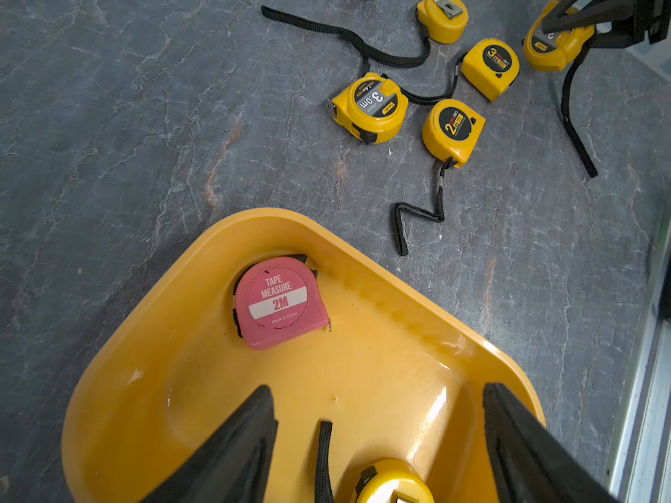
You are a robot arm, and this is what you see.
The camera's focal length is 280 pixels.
Query: Relative to the gripper, how far over to the left or right is the pink tape measure @ <278, 300>?
Result: 2.7in to the left
Query: Would the pink tape measure @ <278, 300> remain out ahead of the end effector after it moves 2in forward? Reply YES or NO.
Result: YES
